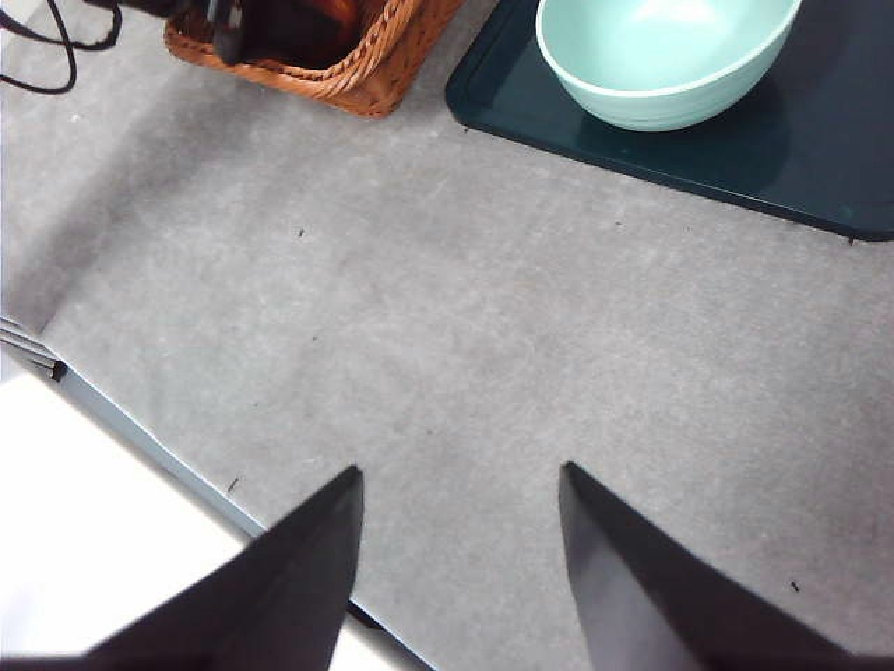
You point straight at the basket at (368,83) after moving two inches left and three inches up.
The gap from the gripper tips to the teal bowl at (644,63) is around twelve inches.
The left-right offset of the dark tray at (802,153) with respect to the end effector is six inches right.
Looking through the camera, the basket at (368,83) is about fifteen inches away.
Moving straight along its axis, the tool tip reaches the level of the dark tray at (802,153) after eight inches.
